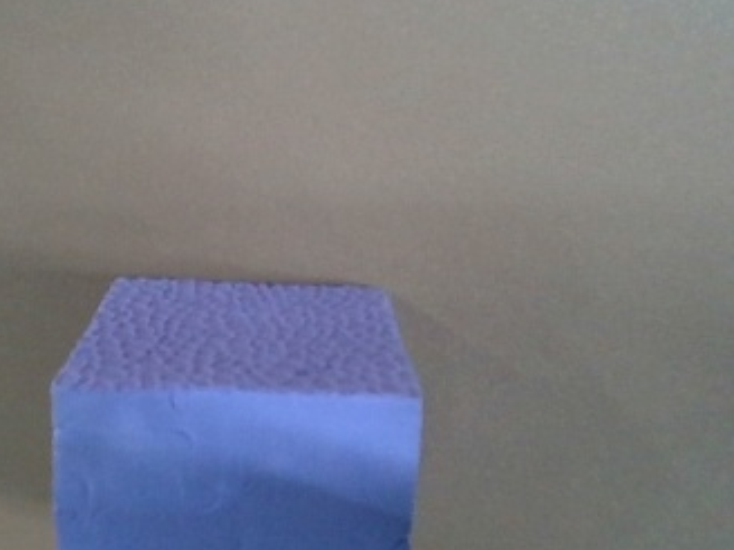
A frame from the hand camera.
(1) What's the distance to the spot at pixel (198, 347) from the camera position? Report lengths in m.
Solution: around 0.148 m
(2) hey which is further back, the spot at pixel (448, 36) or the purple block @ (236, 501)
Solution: the spot at pixel (448, 36)
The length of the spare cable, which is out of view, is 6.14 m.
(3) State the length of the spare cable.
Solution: 6.14 m
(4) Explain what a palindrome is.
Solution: A palindrome is a word or phrase that reads the same forward and backward, such as "level".
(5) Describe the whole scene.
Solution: A single block with a textured face and a smoother face sits toward the lower left, cut off by the bottom of the frame. The rest of the view is a plain, grayish-brown surface with soft shadows. The image is dim and a little grainy.
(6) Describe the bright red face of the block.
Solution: No face is red; they're purple and blue-violet.
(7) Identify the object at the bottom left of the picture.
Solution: It is a block with a bumpy purple face and a smoother blue-violet face.
